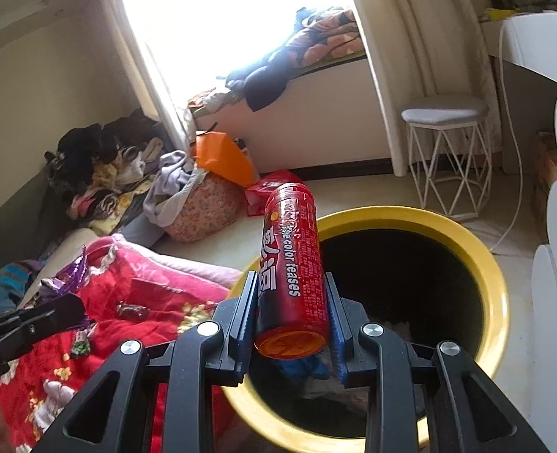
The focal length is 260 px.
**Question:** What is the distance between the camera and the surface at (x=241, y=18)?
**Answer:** Approx. 165.9 centimetres

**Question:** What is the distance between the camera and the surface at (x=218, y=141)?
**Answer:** Approx. 146.6 centimetres

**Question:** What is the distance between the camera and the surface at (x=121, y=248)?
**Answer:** Approx. 57.2 centimetres

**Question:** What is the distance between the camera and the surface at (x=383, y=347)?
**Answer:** Approx. 7.0 centimetres

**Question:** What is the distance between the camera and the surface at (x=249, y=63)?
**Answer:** Approx. 132.4 centimetres

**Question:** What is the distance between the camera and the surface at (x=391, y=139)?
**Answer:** Approx. 95.8 centimetres

